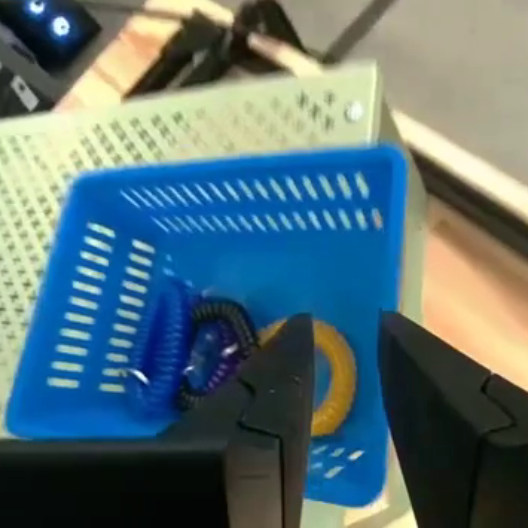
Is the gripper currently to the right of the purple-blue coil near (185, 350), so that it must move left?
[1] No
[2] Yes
2
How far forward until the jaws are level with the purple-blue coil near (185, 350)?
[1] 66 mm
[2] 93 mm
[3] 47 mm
2
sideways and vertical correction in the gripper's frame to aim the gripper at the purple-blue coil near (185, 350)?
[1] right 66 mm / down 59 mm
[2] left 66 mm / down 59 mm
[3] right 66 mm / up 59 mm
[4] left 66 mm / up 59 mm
2
